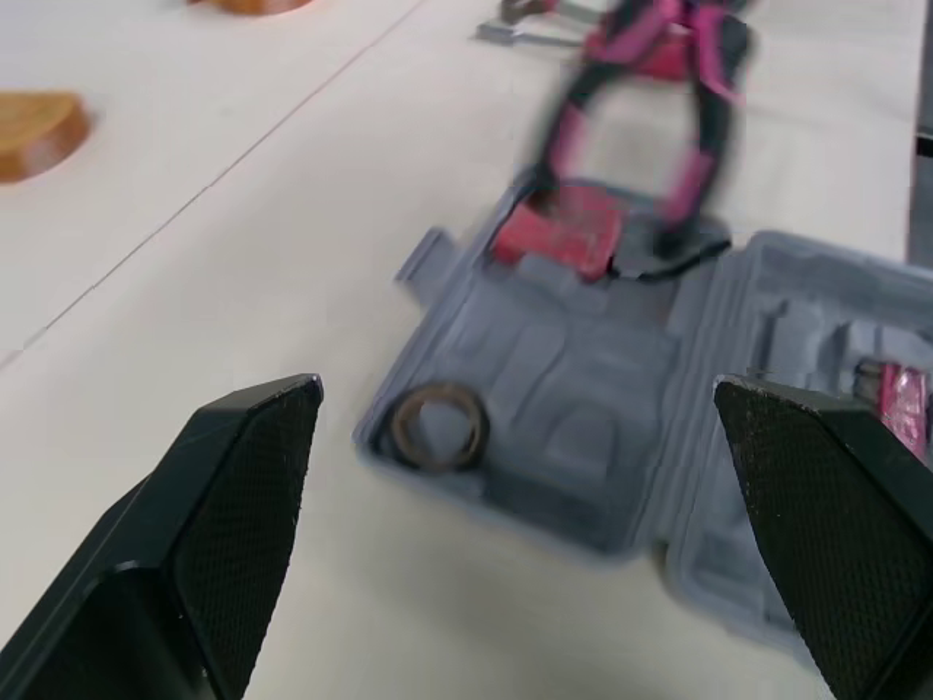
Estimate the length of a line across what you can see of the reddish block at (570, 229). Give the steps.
Real size ≈ 5.8 cm
Edges: (510, 217), (619, 239)
Apparent size = √((619 − 510)² + (239 − 217)²) = 111 px
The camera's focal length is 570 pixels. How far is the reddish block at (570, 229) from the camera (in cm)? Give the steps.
Distance from the camera = focal length × real size / apparent size = 570 × 5.8 / 111 = 29.8 cm
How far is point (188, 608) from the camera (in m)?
0.058
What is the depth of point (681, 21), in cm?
20.9
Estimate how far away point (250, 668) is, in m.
0.070
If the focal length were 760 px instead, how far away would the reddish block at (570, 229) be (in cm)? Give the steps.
Distance from the camera = focal length × real size / apparent size = 760 × 5.8 / 111 = 39.7 cm
